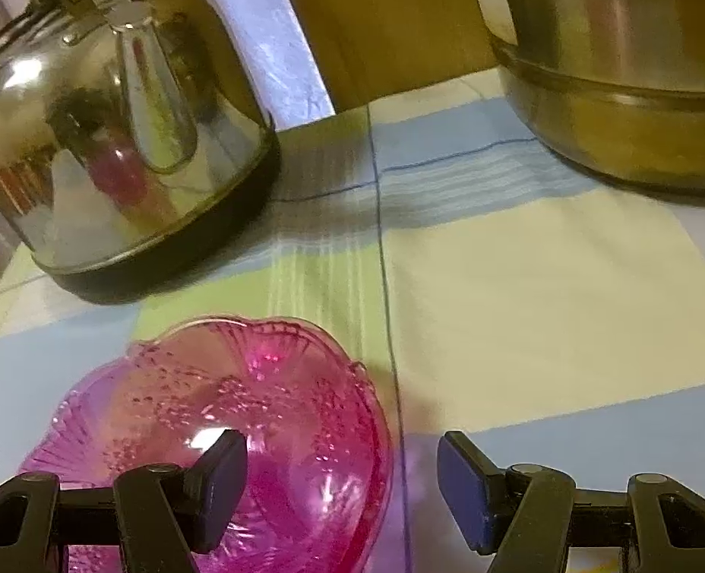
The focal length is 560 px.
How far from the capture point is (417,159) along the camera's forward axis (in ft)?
1.298

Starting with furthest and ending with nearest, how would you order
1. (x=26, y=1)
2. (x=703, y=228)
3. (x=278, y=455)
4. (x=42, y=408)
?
(x=26, y=1)
(x=42, y=408)
(x=703, y=228)
(x=278, y=455)

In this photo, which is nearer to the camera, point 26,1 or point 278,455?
point 278,455

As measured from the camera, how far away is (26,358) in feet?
1.240

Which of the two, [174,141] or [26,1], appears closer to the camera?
[174,141]

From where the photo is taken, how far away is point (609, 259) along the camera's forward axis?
0.883 feet

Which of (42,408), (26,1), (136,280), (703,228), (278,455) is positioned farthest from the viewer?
(26,1)

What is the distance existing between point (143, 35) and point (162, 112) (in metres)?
0.058

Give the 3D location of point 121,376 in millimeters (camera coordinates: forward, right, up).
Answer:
(265, -115, -44)

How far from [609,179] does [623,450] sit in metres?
0.178

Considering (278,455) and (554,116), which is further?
(554,116)

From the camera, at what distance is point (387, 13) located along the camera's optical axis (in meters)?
0.439

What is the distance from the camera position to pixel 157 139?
0.309 metres

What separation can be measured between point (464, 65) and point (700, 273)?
0.304 metres

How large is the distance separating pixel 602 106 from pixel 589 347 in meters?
0.125

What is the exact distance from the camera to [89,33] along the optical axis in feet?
0.943

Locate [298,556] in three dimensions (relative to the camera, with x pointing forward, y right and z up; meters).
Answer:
(0.189, -0.019, -0.098)

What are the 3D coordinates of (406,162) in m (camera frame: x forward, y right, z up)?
(0.397, 0.038, 0.088)

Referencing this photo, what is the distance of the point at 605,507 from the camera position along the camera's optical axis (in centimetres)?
8.4

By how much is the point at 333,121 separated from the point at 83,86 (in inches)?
9.46

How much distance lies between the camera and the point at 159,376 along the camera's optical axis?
0.862 ft

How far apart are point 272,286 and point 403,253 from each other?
3.25 inches

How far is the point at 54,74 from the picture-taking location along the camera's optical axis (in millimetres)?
293
